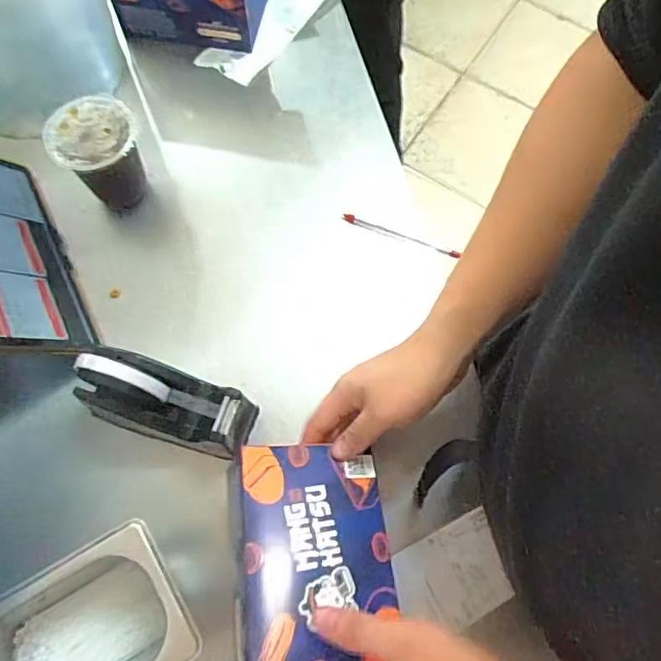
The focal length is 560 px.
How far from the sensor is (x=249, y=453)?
1.463ft

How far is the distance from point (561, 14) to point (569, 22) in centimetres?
8.0

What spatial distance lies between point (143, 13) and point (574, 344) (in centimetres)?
62.3

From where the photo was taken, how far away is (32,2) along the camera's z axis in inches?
23.76

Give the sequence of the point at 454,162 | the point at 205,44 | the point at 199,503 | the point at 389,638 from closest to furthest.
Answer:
1. the point at 389,638
2. the point at 199,503
3. the point at 205,44
4. the point at 454,162

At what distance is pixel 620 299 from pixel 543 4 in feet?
7.16

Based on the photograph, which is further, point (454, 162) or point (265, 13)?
point (454, 162)

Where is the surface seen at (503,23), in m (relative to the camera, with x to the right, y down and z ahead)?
(0.635, -1.128, 2.056)

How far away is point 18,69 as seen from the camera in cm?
64.0

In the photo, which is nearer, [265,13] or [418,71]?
[265,13]

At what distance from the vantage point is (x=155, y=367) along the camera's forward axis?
0.50 meters

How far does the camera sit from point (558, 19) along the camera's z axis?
205.8 centimetres

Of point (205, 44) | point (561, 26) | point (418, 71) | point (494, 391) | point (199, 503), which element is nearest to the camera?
point (494, 391)

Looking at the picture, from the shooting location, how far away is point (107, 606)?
47.4 cm

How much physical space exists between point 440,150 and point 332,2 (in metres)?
0.95

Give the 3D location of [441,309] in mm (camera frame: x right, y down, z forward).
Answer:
(83, -16, 420)

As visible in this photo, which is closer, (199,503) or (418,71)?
(199,503)

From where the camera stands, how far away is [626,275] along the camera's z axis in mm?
362

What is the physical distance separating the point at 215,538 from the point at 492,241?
15.45 inches

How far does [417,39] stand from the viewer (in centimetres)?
209.7

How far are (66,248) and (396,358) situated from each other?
403mm

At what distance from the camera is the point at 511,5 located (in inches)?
83.12

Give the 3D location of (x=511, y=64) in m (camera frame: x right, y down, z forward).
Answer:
(0.629, -0.927, 1.950)
